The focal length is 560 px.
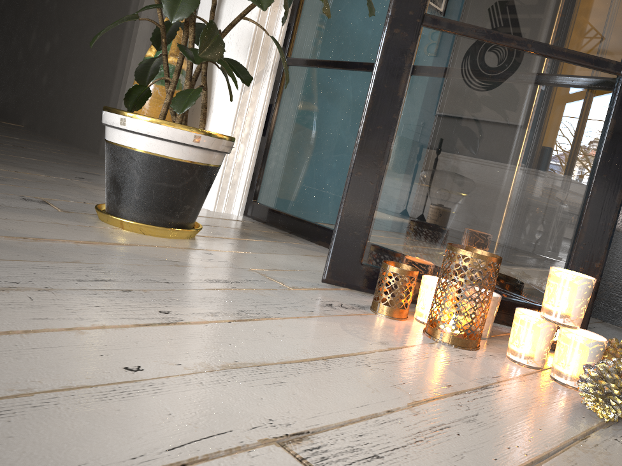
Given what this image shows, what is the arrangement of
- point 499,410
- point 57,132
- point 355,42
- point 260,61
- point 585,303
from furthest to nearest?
point 57,132 > point 260,61 > point 355,42 > point 585,303 > point 499,410

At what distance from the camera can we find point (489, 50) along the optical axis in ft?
4.18

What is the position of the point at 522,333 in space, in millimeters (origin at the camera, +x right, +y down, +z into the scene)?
(400, 189, 1074)

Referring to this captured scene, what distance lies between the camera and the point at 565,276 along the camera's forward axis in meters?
1.02

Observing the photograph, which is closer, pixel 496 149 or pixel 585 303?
pixel 585 303

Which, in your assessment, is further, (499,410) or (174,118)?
(174,118)

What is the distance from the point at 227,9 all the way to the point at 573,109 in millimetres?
1461

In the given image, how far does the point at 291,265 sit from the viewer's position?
5.03ft

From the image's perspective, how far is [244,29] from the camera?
7.01 ft

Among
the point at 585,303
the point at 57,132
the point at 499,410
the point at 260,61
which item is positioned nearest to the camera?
the point at 499,410

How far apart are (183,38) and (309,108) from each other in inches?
25.6

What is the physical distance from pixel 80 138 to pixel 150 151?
2574mm

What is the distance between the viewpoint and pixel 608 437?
0.83 m

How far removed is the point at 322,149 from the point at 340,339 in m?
1.14

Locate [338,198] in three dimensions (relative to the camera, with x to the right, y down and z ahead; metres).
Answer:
(0.09, -0.12, 1.94)

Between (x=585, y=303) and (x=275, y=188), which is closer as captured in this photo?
(x=585, y=303)

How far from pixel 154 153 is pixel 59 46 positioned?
10.7 ft

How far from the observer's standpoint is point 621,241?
1.77 metres

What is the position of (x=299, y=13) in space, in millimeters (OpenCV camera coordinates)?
(-46, -858, 2153)

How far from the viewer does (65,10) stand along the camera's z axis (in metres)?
4.05

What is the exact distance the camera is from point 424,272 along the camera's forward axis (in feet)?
4.41

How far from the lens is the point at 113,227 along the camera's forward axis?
1.44 meters

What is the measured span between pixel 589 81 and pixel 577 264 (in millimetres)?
428
